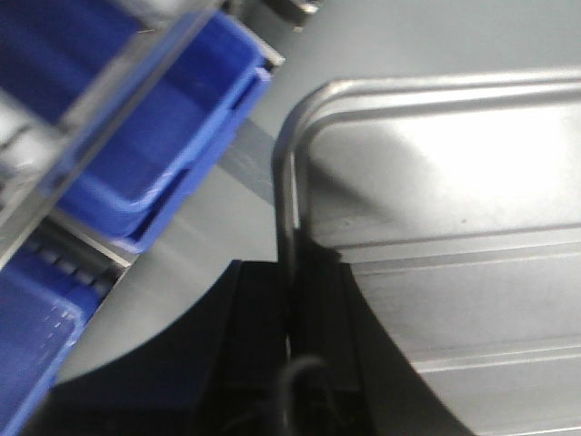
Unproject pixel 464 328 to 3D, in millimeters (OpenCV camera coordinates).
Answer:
(60, 38, 159)

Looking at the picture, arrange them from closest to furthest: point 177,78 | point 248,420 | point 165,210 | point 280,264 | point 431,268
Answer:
point 248,420, point 280,264, point 431,268, point 165,210, point 177,78

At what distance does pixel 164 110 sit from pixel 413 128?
0.78 m

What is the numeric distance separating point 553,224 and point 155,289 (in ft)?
3.22

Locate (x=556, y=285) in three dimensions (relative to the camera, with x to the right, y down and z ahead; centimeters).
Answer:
(9.0, 2.3, 15.7)

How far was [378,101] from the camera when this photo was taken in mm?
119

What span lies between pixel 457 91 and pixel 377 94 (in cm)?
2.3

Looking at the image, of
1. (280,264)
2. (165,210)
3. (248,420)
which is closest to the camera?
(248,420)

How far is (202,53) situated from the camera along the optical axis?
77.0cm

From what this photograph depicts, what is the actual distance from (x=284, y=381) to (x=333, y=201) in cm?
6.4

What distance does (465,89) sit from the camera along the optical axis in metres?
0.12

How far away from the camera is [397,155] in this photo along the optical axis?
0.429 ft

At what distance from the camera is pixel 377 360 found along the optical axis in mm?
78

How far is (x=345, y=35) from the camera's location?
3.344ft

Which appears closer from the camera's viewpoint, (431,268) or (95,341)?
(431,268)

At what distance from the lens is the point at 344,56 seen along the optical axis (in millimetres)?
1034

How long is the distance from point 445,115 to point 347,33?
38.53 inches

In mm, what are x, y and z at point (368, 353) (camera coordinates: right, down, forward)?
(14, 24, 80)

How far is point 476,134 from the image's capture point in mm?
132

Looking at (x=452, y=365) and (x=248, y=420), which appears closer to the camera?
(x=248, y=420)

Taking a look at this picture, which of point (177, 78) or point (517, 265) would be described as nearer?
point (517, 265)

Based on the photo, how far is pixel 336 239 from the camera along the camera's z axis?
0.14m

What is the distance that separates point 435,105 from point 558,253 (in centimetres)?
7.0
